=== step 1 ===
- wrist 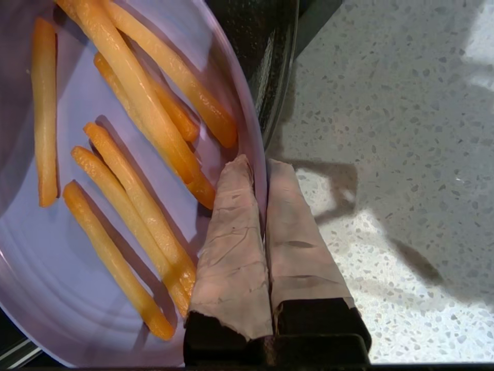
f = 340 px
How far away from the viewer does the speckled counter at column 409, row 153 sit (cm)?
I'd say 17.9 centimetres.

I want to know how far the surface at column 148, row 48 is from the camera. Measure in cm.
Close to 14.3 centimetres.

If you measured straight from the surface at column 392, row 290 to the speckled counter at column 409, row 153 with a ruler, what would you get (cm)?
Around 7.9 centimetres.

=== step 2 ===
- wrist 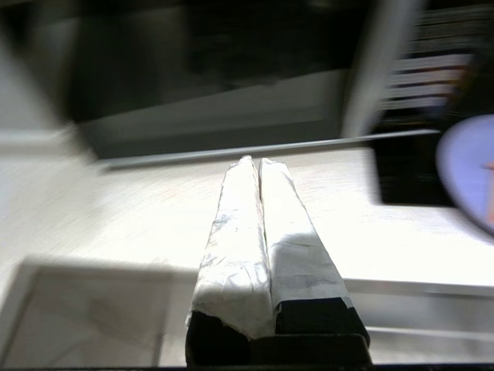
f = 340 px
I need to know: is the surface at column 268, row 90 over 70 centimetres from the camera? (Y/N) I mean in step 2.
N.

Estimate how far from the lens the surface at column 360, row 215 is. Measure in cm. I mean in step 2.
It's 44.8 centimetres away.

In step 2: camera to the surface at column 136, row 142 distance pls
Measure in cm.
It's 45.3 centimetres away.

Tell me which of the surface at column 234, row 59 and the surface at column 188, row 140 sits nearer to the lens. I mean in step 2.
The surface at column 234, row 59 is the nearer one.

